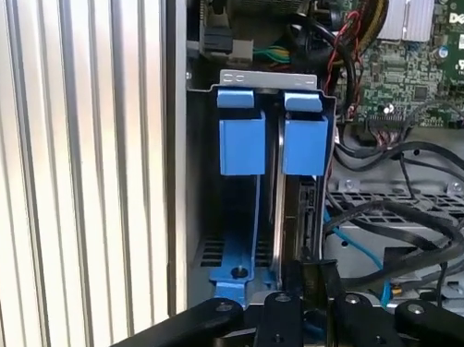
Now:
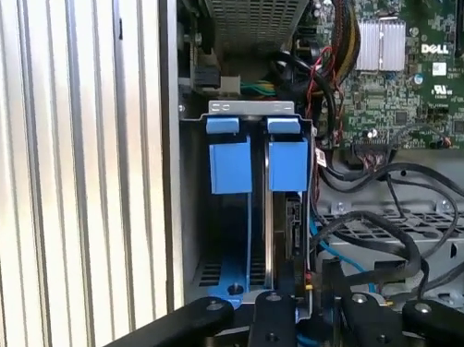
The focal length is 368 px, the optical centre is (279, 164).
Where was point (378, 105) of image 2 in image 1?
[397, 79]
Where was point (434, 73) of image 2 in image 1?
[461, 46]
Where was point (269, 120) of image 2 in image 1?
[287, 95]
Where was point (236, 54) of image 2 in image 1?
[247, 14]
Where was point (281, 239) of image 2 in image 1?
[292, 225]
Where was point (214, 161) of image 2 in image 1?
[225, 138]
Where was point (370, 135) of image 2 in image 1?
[386, 110]
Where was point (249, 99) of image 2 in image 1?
[263, 68]
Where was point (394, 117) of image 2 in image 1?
[413, 92]
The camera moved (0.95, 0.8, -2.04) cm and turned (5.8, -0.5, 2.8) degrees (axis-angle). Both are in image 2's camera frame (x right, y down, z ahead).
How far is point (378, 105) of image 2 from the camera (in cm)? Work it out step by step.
In image 1: (397, 79)
Lens distortion: small
With the camera's turn undone = (397, 79) rotated by (-5.8, 0.5, -2.8) degrees = (395, 112)
Disparity in x = 395 - 378 = 17 px
Pixels from centre = 395 - 279 = 116 px
Depth = (focal length * move right - pixels from centre * move ahead) / disparity = (368 * 0.95 - 116 * (-2.04)) / 17 = (349.6 - (-236.64)) / 17 = 586.24 / 17 = 34.5 cm
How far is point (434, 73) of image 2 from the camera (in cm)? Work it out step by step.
In image 1: (461, 46)
Lens distortion: small
With the camera's turn undone = (461, 46) rotated by (-5.8, 0.5, -2.8) degrees = (455, 77)
Disparity in x = 455 - 434 = 21 px
Pixels from centre = 455 - 279 = 176 px
Depth = (focal length * move right - pixels from centre * move ahead) / disparity = (368 * 0.95 - 176 * (-2.04)) / 21 = (349.6 - (-359.04)) / 21 = 708.64 / 21 = 33.7 cm
